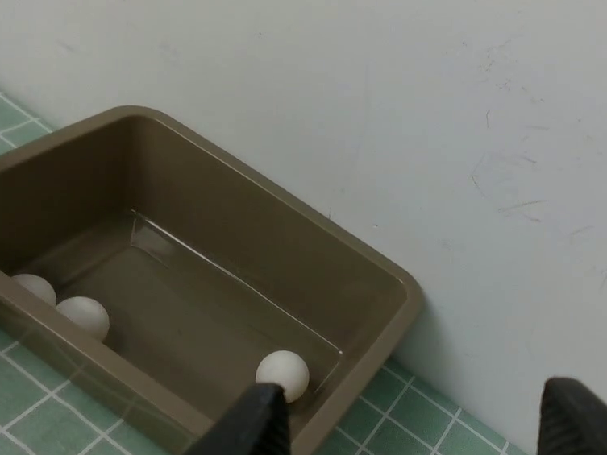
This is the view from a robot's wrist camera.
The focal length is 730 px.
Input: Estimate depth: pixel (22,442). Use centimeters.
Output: 49.7 centimetres
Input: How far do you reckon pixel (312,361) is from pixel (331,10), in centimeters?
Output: 28.6 centimetres
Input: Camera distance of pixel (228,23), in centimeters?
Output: 59.0 centimetres
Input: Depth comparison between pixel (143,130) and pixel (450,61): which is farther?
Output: Pixel (143,130)
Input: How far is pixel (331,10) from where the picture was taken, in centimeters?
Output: 53.4 centimetres
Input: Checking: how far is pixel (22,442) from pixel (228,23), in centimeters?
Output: 33.7 centimetres
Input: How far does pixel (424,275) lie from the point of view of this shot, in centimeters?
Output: 59.1 centimetres
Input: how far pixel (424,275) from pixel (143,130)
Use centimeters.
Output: 27.4 centimetres
